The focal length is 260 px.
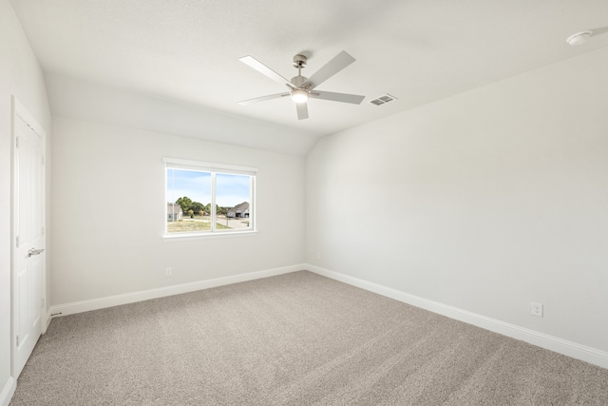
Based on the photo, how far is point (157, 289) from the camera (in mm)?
3693

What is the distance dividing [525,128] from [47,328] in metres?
5.43

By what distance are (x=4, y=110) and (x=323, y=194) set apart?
4.08 meters

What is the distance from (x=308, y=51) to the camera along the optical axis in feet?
7.34

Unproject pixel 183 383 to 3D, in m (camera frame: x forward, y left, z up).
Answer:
(1.95, 0.91, -1.37)

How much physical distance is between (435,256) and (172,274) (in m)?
3.74

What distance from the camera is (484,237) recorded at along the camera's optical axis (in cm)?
290

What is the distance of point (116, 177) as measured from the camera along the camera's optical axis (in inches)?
135

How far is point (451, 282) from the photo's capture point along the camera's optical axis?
3148 mm

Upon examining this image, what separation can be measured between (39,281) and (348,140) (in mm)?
4365

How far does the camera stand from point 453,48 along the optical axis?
7.15 ft

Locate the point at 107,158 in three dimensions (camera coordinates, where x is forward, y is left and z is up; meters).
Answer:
(3.38, 2.60, 0.59)

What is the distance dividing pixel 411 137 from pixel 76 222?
4.51m

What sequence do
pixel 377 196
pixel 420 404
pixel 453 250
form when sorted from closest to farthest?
1. pixel 420 404
2. pixel 453 250
3. pixel 377 196

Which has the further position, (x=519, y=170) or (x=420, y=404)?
(x=519, y=170)

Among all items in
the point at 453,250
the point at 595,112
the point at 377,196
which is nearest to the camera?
the point at 595,112

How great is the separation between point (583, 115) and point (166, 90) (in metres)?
4.24

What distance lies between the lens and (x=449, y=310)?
10.3 ft

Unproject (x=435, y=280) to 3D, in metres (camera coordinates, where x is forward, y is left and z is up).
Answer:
(3.29, -1.70, -1.00)

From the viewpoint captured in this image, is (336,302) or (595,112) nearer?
(595,112)

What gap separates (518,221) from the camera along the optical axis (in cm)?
266

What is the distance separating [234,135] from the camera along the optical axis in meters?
4.23

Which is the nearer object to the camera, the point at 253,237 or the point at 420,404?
the point at 420,404
